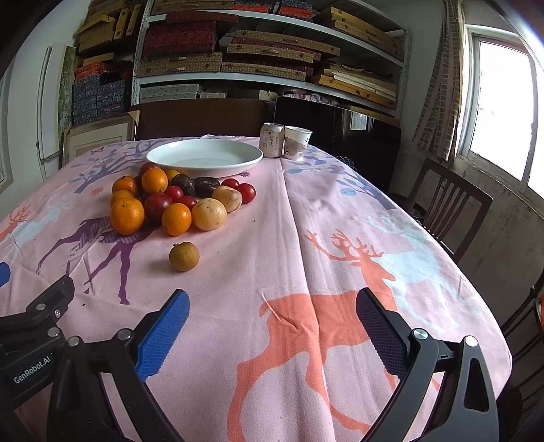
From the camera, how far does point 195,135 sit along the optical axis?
44.30 inches

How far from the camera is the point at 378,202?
0.367 metres

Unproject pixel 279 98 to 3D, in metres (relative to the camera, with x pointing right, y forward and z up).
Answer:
(0.035, 1.043, 0.779)

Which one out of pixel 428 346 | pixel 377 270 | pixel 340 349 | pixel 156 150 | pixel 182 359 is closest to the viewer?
pixel 428 346

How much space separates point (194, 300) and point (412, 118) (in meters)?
1.780

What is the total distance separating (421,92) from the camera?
101.5cm

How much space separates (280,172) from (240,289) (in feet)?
1.052

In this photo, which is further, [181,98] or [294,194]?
[181,98]

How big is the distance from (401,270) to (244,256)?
0.191 metres

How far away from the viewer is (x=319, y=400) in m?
0.098

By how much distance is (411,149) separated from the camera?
1247 millimetres

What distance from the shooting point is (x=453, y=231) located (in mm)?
718

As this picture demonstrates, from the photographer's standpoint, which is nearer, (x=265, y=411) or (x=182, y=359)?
(x=265, y=411)

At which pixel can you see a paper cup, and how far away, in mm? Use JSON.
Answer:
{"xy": [298, 143], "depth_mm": 506}

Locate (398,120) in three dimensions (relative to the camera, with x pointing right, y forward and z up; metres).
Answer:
(1.020, 1.297, 0.908)

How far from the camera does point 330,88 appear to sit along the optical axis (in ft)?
3.690

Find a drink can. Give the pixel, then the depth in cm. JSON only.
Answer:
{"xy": [272, 140], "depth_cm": 50.9}

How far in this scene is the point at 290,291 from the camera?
0.592ft

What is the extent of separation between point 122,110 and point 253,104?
0.910 meters
